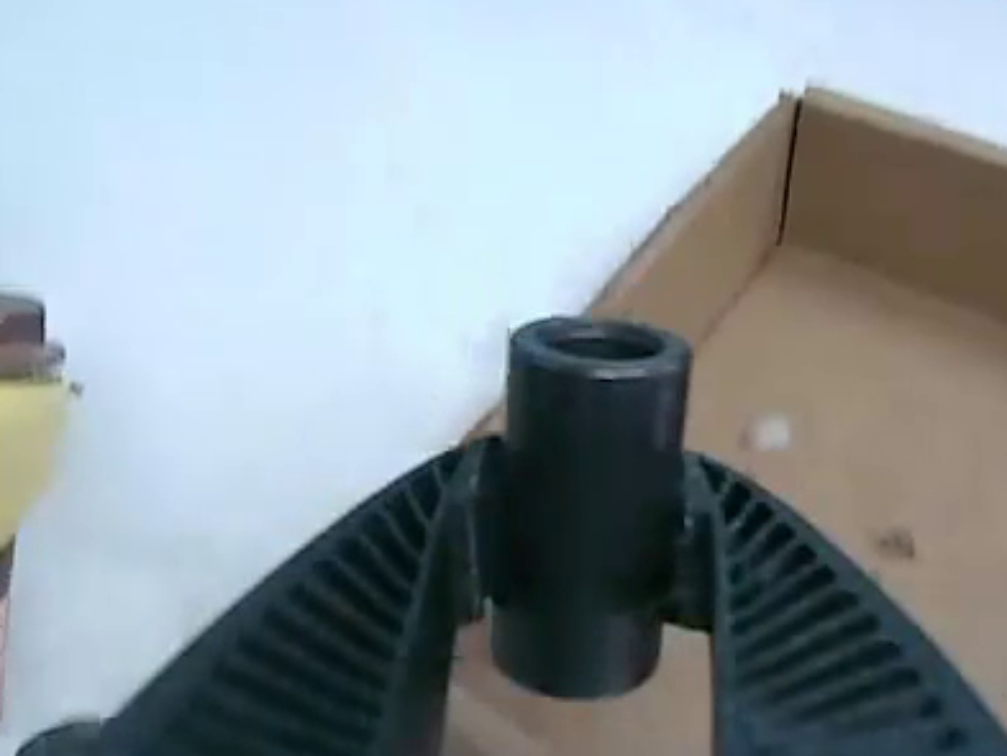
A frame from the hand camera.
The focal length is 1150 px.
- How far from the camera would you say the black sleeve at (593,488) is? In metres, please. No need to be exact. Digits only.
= 0.12
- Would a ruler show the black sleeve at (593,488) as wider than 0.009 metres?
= yes
